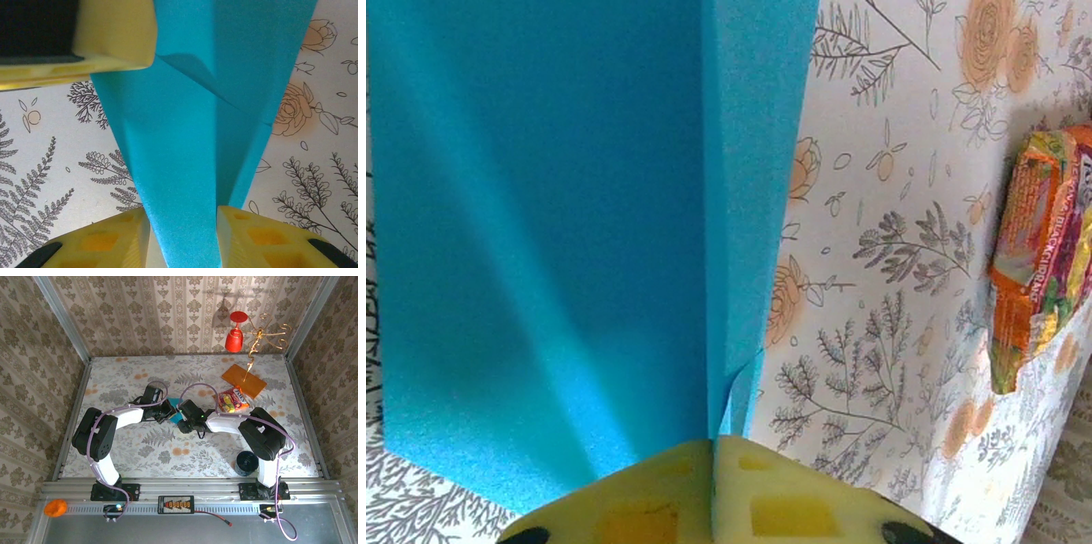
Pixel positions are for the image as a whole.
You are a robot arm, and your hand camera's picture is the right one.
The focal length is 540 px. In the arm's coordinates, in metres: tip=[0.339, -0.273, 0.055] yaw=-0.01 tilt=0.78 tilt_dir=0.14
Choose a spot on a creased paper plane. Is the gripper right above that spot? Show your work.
Creased paper plane: at (577, 214)
Going straight down, the gripper lands at: (607, 391)
Offset right in the image ≈ -0.003 m
Offset up in the image ≈ 0.040 m
Image right, in the arm's axes = (cos(yaw), sin(yaw)) = (cos(-0.01), sin(-0.01)) = (1.000, -0.010)
Image up, in the arm's axes = (-sin(yaw), cos(yaw)) = (0.010, 1.000)
Move = offset right × image right + offset up × image up = -0.003 × (1.000, -0.010) + 0.040 × (0.010, 1.000) = (-0.003, 0.040) m
Target = tip + move = (0.339, -0.273) + (-0.003, 0.040) = (0.336, -0.233) m
Distance to move = √((-0.003)² + 0.040²) = 0.040 m
Lined up (within 0.02 m)? 0.040 ≥ 0.02, so no
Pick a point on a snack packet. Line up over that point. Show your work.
Snack packet: at (1043, 255)
Going straight down, the gripper lands at: (607, 391)
Offset right in the image ≈ 0.224 m
Offset up in the image ≈ -0.017 m (measured in the arm's xy plane; from this camera angle, the point appears above the landing spot)
Image right, in the arm's axes = (cos(yaw), sin(yaw)) = (cos(-0.01), sin(-0.01)) = (1.000, -0.010)
Image up, in the arm's axes = (-sin(yaw), cos(yaw)) = (0.010, 1.000)
Move = offset right × image right + offset up × image up = 0.224 × (1.000, -0.010) + (-0.017) × (0.010, 1.000) = (0.224, -0.019) m
Target = tip + move = (0.339, -0.273) + (0.224, -0.019) = (0.563, -0.292) m
Distance to move = √(0.224² + (-0.019)²) = 0.225 m
Already lined up (within 0.02 m)? 0.225 ≥ 0.02, so no
